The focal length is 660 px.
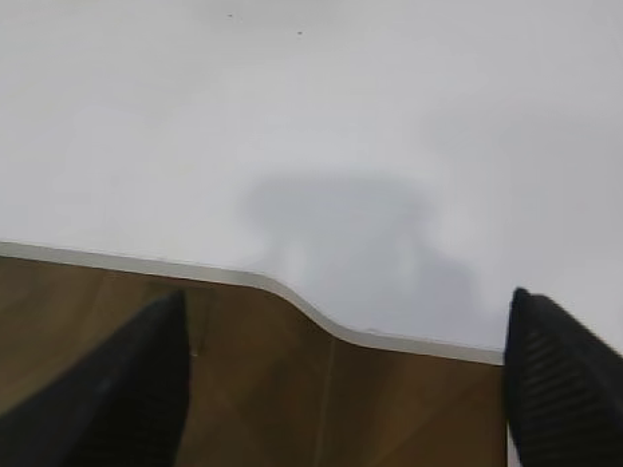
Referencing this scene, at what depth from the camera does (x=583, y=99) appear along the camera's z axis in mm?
402

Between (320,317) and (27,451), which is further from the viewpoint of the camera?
(320,317)

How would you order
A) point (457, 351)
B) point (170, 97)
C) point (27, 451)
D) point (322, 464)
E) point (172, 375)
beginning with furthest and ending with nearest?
point (322, 464) → point (170, 97) → point (457, 351) → point (172, 375) → point (27, 451)

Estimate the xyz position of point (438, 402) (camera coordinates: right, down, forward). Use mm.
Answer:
(209, 277, 1086)

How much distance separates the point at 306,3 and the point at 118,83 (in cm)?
13.8

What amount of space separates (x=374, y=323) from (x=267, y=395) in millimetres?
793

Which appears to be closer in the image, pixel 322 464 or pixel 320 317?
pixel 320 317

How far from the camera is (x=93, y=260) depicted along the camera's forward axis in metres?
0.37

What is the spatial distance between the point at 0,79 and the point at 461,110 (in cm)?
28.5

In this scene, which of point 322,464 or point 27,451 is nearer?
point 27,451

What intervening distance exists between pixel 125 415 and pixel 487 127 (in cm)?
34.0

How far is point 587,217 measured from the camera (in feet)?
1.18

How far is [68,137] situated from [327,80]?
0.16 m

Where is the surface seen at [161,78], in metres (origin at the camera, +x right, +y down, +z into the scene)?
(-0.094, -0.098, 0.417)

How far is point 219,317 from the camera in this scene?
115.9cm

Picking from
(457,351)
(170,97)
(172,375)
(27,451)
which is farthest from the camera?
(170,97)

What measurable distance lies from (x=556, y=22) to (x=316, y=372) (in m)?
0.79

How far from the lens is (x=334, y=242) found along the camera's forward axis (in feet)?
1.17

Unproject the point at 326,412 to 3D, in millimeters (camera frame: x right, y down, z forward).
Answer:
(25, 289, 1078)

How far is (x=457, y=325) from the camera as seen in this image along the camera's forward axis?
1.096 feet

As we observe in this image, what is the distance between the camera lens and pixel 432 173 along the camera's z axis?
37.8cm

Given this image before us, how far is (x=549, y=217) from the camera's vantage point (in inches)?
14.23

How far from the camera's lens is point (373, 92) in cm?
40.9
